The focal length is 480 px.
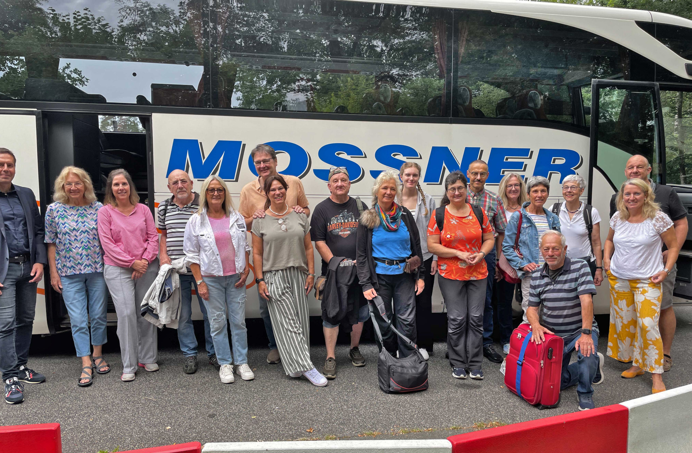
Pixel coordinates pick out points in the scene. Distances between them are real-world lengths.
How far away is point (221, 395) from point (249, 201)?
1779 mm

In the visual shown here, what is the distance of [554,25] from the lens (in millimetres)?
5098

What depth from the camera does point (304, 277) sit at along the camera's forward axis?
447 cm

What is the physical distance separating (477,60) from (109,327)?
497 centimetres

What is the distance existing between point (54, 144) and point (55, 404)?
2511mm

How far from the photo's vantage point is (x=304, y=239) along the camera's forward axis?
14.5 feet

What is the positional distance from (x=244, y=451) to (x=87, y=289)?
2.72 metres

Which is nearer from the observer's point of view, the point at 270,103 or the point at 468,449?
the point at 468,449

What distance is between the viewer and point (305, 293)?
4.46 meters

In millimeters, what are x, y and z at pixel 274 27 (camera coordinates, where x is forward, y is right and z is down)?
(4664, -701, -1953)

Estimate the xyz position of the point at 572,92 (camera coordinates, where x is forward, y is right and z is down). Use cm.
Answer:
(521, 248, -147)

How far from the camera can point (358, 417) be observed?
3.65m

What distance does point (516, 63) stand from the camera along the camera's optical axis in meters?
5.08

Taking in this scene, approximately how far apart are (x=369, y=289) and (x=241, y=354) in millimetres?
1377

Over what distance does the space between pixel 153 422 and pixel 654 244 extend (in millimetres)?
4320

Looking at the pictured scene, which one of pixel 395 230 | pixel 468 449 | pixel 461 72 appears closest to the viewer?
pixel 468 449

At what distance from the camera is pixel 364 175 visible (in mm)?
5008

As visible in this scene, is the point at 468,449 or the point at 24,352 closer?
the point at 468,449

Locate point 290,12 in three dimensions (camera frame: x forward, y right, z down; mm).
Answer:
(4668, -543, -2100)

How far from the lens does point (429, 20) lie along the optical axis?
4.91 meters

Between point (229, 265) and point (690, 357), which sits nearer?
point (229, 265)

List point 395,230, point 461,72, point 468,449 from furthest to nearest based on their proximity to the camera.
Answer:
point 461,72
point 395,230
point 468,449

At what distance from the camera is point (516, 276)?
4598 millimetres
